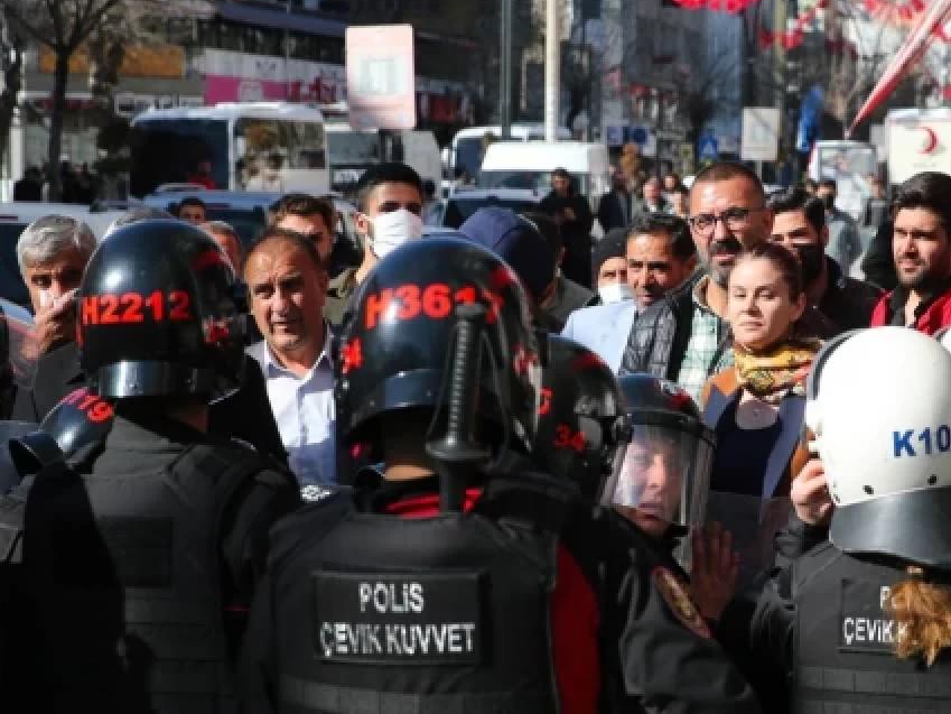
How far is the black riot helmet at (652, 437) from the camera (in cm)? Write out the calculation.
Edge pixels: (675, 388), (663, 535)
True span: about 29.1 cm
Span in pixels = sqrt((675 - 663)^2 + (535 - 388)^2) = 147 px
Focal length: about 2100 px
Distance = focal length * true span / span in pixels = 2100 * 29.1 / 147 = 415.7 cm
